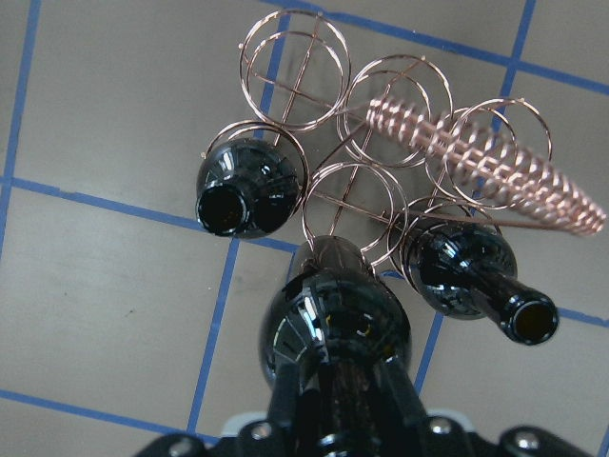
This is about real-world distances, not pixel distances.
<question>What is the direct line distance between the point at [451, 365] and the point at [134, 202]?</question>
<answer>39.0 cm.</answer>
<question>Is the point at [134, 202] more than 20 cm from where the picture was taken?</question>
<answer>Yes.</answer>
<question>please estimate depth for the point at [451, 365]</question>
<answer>49.5 cm.</answer>
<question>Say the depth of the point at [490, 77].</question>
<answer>44.6 cm.</answer>
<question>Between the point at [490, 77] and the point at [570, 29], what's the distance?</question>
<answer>9.2 cm.</answer>
